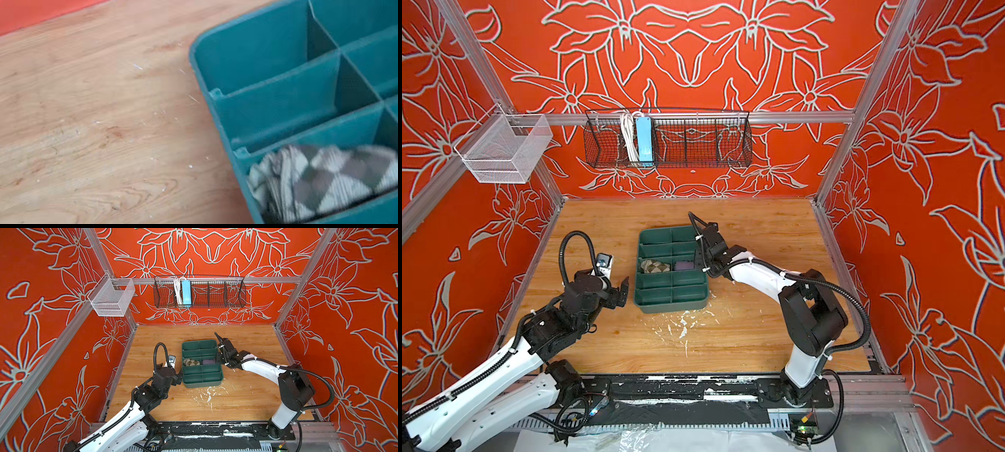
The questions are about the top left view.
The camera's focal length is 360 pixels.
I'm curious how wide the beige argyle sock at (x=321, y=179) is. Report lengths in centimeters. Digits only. 4.6
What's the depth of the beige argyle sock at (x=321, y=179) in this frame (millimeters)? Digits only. 248
